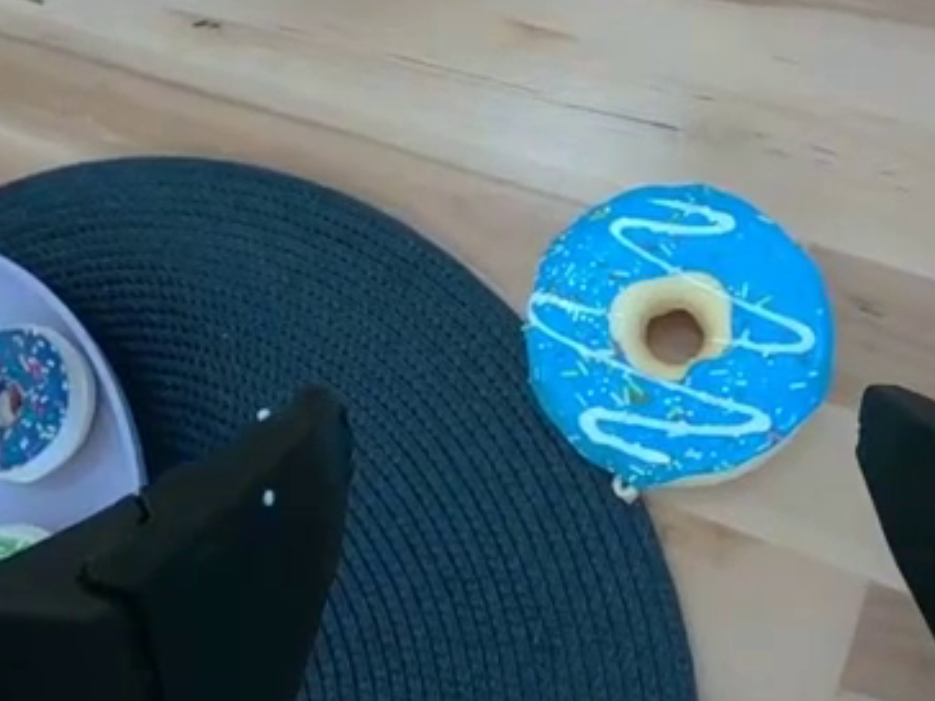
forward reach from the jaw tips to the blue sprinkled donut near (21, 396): 0.134m
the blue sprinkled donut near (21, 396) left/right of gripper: Left
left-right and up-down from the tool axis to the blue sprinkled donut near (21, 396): Left: 0.169m and down: 0.072m
